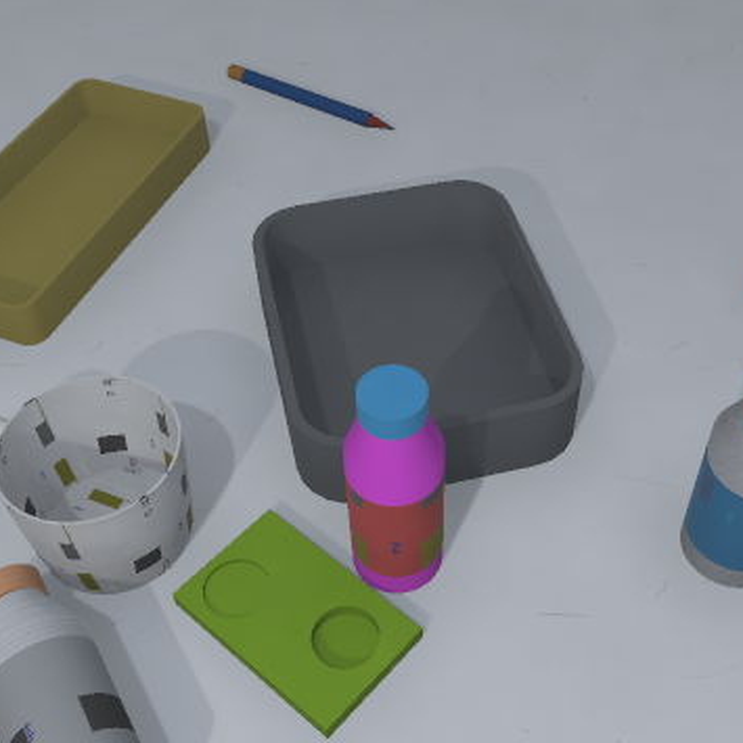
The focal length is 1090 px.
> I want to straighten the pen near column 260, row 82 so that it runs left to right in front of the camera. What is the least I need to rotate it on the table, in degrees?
32 deg
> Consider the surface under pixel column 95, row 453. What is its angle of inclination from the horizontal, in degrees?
84 deg
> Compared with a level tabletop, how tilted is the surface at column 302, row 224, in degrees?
90 deg
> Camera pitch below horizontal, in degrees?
49 deg
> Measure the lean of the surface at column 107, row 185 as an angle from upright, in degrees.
90 deg
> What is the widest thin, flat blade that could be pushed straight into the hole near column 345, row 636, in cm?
3 cm
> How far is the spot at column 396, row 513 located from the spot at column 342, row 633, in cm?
7 cm
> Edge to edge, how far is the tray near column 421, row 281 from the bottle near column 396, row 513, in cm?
1 cm
